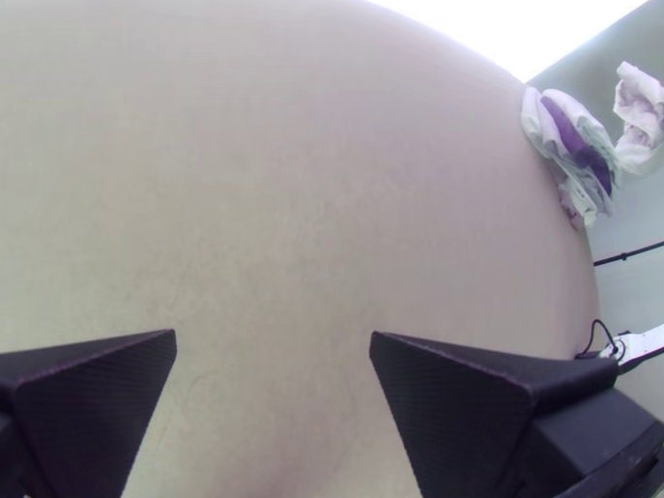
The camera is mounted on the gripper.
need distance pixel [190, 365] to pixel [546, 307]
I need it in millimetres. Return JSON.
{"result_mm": 511}
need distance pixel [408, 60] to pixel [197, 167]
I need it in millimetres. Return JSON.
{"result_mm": 357}
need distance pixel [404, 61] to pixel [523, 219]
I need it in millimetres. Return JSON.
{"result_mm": 294}
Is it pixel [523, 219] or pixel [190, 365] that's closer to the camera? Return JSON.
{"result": "pixel [190, 365]"}
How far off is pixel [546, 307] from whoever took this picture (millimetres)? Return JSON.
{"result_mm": 453}
